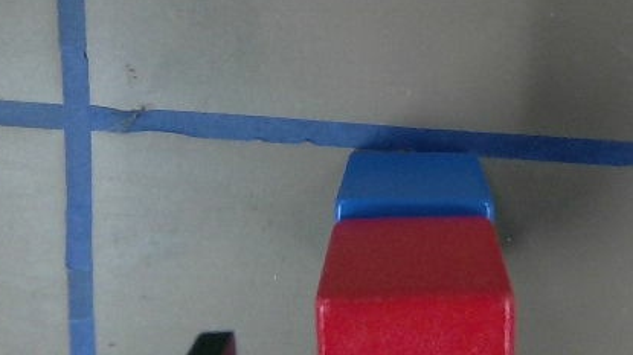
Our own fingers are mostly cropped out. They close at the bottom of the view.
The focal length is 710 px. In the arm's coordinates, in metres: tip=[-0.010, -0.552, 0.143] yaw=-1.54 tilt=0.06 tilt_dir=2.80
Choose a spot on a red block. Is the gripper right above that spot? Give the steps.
Red block: pixel (414, 293)
Where the gripper would land: (445, 317)
Offset right in the picture ≈ -0.008 m
Offset up in the picture ≈ 0.006 m
Picture right, in the arm's axes = (cos(yaw), sin(yaw)) = (cos(-1.54), sin(-1.54)) = (0.031, -1.000)
Picture up, in the arm's axes = (-sin(yaw), cos(yaw)) = (1.000, 0.031)
Move = offset right × picture right + offset up × picture up = -0.008 × (0.031, -1.000) + 0.006 × (1.000, 0.031) = (0.006, 0.008) m
Target = tip + move = (-0.010, -0.552) + (0.006, 0.008) = (-0.004, -0.544) m
Distance to move = √(0.006² + 0.008²) = 0.010 m
Lined up (within 0.02 m)? 0.010 < 0.02, so yes
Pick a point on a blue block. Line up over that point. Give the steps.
Blue block: pixel (386, 183)
Where the gripper would land: (445, 317)
Offset right in the picture ≈ -0.016 m
Offset up in the picture ≈ 0.018 m
Picture right, in the arm's axes = (cos(yaw), sin(yaw)) = (cos(-1.54), sin(-1.54)) = (0.031, -1.000)
Picture up, in the arm's axes = (-sin(yaw), cos(yaw)) = (1.000, 0.031)
Move = offset right × picture right + offset up × picture up = -0.016 × (0.031, -1.000) + 0.018 × (1.000, 0.031) = (0.018, 0.017) m
Target = tip + move = (-0.010, -0.552) + (0.018, 0.017) = (0.008, -0.535) m
Distance to move = √(0.018² + 0.017²) = 0.025 m
Already lined up (within 0.02 m)? 0.025 ≥ 0.02, so no
